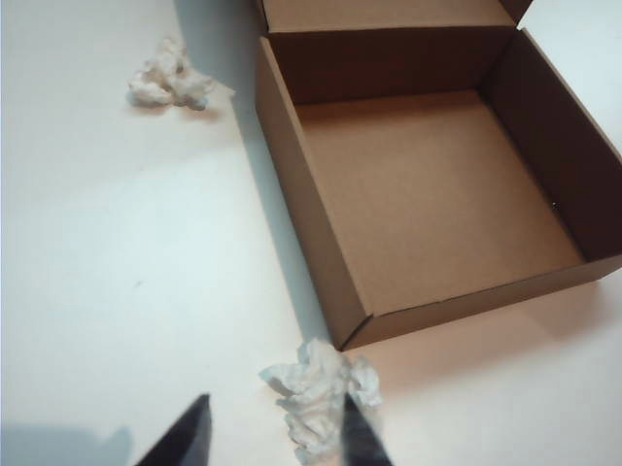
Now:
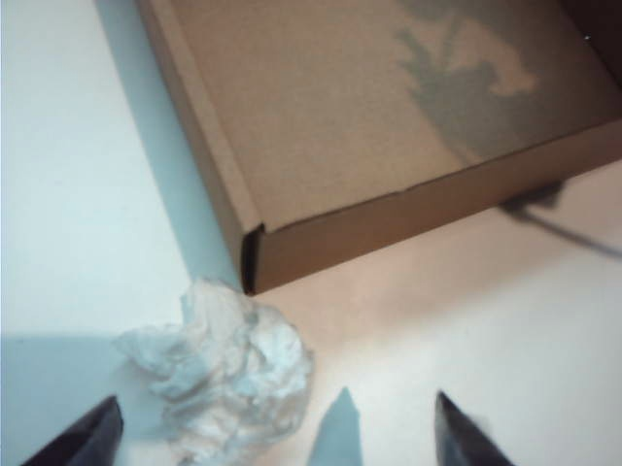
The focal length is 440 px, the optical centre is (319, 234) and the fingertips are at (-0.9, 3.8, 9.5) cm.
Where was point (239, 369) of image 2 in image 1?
[342, 391]
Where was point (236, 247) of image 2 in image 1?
[346, 320]
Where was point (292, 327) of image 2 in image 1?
[374, 369]
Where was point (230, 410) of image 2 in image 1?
[331, 417]
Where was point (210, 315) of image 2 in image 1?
[322, 360]
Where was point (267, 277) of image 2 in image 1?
[356, 341]
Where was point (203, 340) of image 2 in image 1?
[319, 374]
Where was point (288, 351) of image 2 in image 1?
[373, 382]
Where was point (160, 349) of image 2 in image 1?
[294, 377]
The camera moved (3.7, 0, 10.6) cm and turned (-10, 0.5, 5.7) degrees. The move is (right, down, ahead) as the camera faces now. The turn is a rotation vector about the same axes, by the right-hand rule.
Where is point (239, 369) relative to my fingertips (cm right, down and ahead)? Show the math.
Match in image 1: (342, 391)
Lens distortion: small
Corrected for the turn = (342, 391) rotated by (10, -0.5, -5.7) degrees = (348, 306)
Disparity in x = 348 - 239 = 109 px
Pixels from centre = 348 - 319 = 29 px
Depth = (focal length * move right - pixels from centre * move ahead) / disparity = (440 * 3.7 - 29 * 10.6) / 109 = (1628 - 307.4) / 109 = 1320.6 / 109 = 12.1 cm
Right of the camera = (x - centre x) * depth / focal length = (239 - 319) * 12.1 / 440 = -2.2 cm
Down from the camera = (y - centre y) * depth / focal length = (369 - 234) * 12.1 / 440 = 3.7 cm
From the fingertips = (right, down, depth) - fingertips = (-2.2, 3.7, 12.1) - (-0.9, 3.8, 9.5) = (-1.3, -0.1, 2.6) cm
Would closing now pinch that exact spot? no
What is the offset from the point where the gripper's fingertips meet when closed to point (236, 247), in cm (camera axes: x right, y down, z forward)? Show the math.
Match in image 1: (346, 320)
Lens distortion: small
Corrected for the turn = (346, 320) rotated by (10, -0.5, -5.7) degrees = (346, 239)
Disparity in x = 346 - 236 = 110 px
Pixels from centre = 346 - 319 = 27 px
Depth = (focal length * move right - pixels from centre * move ahead) / disparity = (440 * 3.7 - 27 * 10.6) / 110 = (1628 - 286.2) / 110 = 1341.8 / 110 = 12.2 cm
Right of the camera = (x - centre x) * depth / focal length = (236 - 319) * 12.2 / 440 = -2.3 cm
Down from the camera = (y - centre y) * depth / focal length = (247 - 234) * 12.2 / 440 = 0.4 cm
From the fingertips = (right, down, depth) - fingertips = (-2.3, 0.4, 12.2) - (-0.9, 3.8, 9.5) = (-1.4, -3.4, 2.7) cm
Would closing now pinch that exact spot? no
